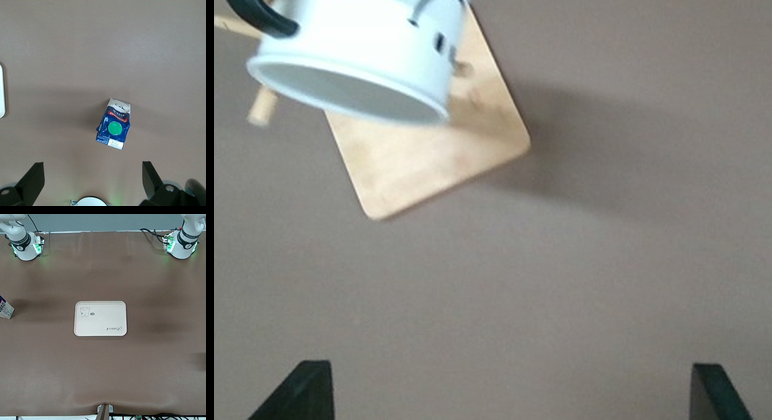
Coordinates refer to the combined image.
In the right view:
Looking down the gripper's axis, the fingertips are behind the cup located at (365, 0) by 102 mm.
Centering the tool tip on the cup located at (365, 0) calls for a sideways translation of 68 mm to the left.
